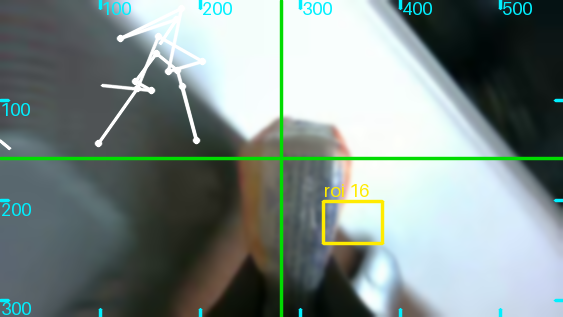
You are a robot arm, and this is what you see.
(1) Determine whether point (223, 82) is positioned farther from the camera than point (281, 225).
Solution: Yes
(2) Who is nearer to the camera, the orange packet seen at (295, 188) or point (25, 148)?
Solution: The orange packet seen at (295, 188)
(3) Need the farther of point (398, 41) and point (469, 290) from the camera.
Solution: Point (469, 290)
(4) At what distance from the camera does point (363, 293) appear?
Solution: 22.7 inches
